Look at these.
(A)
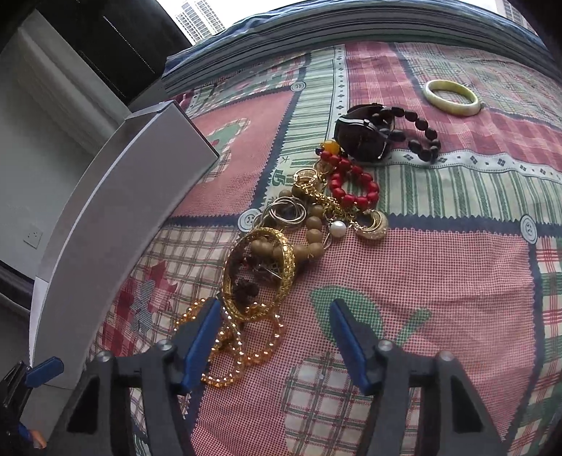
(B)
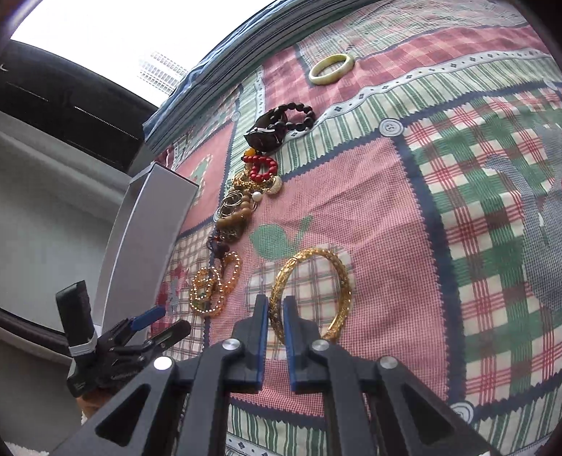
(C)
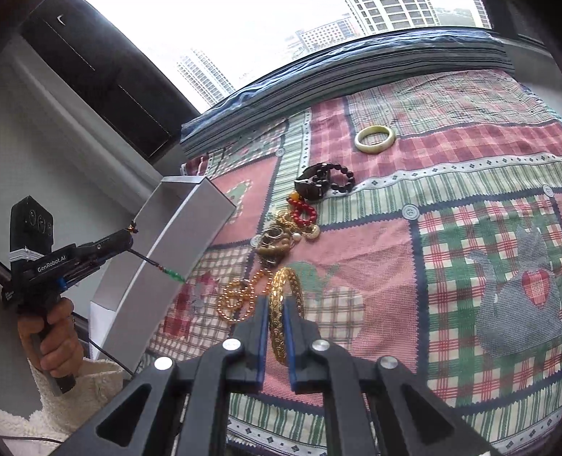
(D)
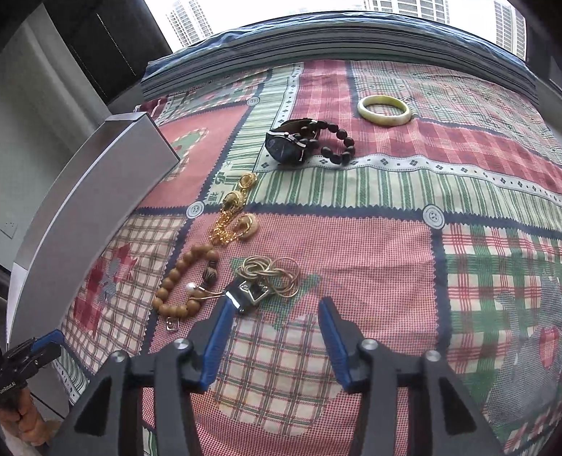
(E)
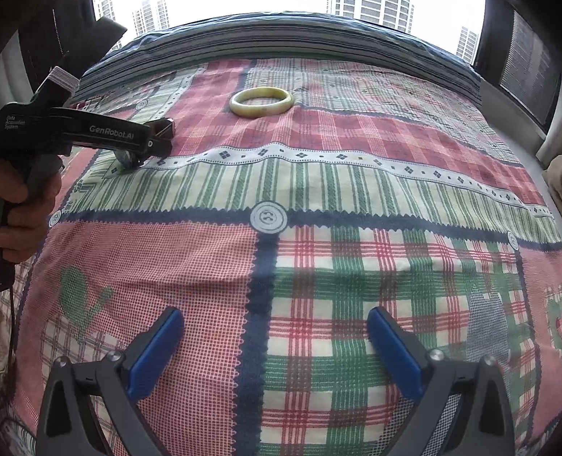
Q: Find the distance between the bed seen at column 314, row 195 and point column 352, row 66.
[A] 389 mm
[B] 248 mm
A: A
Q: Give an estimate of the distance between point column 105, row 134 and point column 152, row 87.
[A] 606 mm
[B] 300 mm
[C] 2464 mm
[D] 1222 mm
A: B
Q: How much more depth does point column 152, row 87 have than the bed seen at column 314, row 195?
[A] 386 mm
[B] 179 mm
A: B
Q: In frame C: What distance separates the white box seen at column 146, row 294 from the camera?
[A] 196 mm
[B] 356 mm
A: B
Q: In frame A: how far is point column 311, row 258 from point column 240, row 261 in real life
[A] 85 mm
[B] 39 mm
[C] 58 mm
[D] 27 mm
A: C
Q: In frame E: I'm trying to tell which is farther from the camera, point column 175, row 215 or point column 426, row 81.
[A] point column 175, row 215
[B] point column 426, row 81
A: B
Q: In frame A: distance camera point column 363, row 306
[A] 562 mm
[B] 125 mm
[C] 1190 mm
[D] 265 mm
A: B
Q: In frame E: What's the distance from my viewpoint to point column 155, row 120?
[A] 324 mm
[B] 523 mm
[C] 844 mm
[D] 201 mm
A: D
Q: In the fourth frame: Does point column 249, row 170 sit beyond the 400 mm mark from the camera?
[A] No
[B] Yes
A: A
